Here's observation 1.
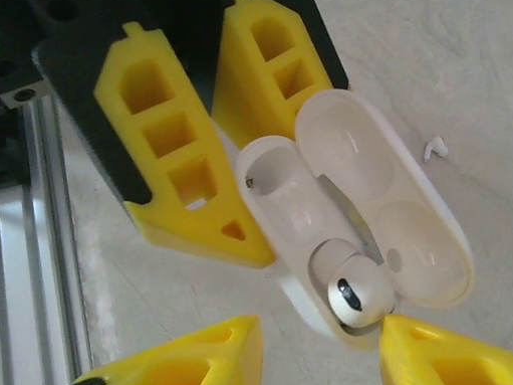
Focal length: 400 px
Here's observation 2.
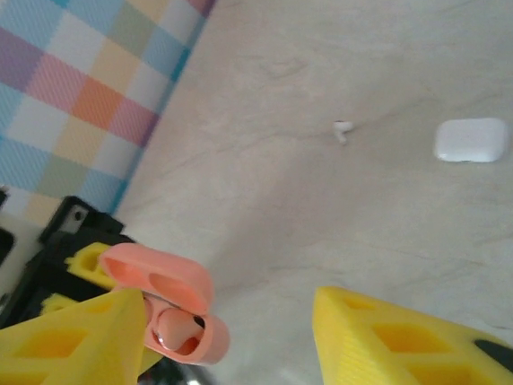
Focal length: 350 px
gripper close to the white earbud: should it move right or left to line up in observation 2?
right

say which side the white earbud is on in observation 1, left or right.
right

